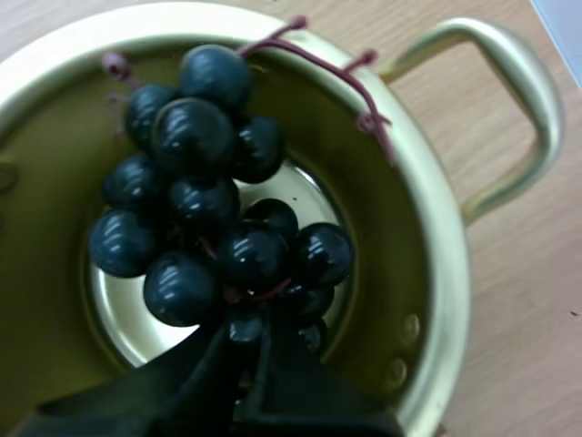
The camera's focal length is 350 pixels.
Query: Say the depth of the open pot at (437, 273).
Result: about 4.0 in
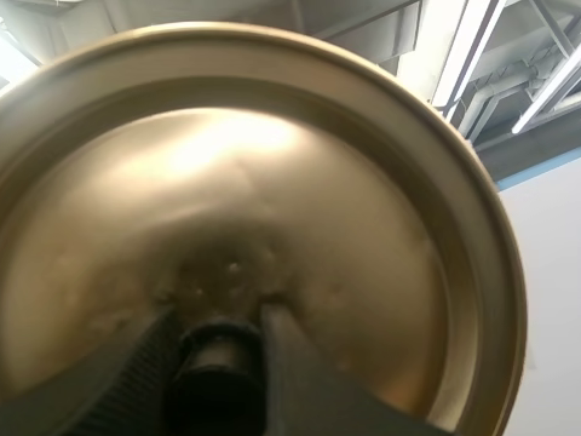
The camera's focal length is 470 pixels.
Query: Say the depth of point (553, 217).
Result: about 20.2 in
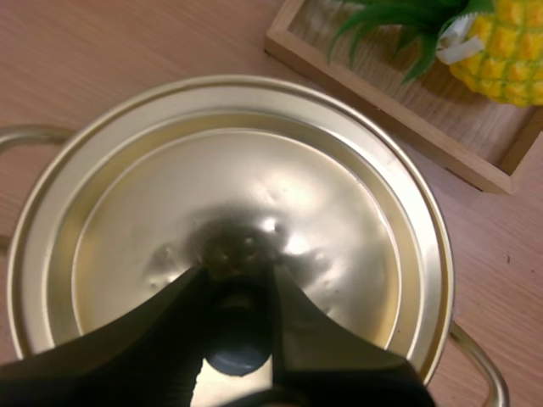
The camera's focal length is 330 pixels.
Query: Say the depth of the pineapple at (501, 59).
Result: about 5.6 in
